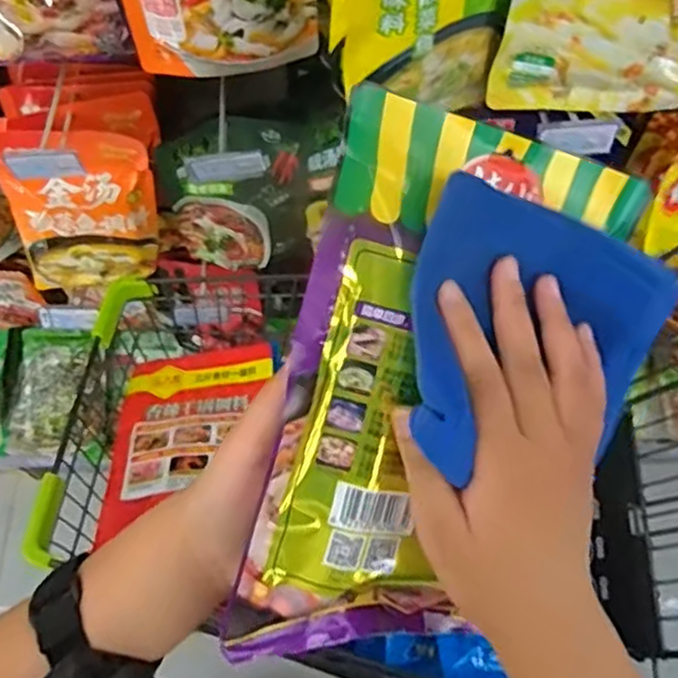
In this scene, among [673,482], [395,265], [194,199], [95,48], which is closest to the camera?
[395,265]

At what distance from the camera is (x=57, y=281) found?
96.3 centimetres

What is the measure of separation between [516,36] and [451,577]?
509 mm

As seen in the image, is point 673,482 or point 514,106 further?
point 673,482

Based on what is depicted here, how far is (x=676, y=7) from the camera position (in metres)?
0.611

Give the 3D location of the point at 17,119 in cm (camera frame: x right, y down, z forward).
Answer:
(-40.3, -27.5, 79.1)

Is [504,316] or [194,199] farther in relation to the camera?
[194,199]

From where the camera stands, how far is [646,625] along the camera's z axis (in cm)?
74.9

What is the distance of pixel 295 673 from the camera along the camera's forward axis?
4.292 feet

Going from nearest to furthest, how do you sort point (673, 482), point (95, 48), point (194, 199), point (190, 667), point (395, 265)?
point (395, 265) < point (95, 48) < point (673, 482) < point (194, 199) < point (190, 667)

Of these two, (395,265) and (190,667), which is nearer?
(395,265)

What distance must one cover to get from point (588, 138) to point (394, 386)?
1.625 ft

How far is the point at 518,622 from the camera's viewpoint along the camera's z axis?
332 millimetres

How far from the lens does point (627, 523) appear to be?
2.597 ft

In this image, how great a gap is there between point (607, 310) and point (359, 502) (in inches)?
6.11

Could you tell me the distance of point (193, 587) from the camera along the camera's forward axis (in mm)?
353

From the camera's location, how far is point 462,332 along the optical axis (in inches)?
12.14

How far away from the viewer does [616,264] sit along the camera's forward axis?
35.4 cm

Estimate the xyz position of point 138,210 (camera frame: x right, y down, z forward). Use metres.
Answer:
(-0.264, -0.171, 0.866)

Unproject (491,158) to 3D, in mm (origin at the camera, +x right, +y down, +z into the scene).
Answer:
(74, -91, 339)

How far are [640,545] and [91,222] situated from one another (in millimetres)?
716

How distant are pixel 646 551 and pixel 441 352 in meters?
0.555

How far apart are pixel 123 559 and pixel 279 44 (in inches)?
19.96
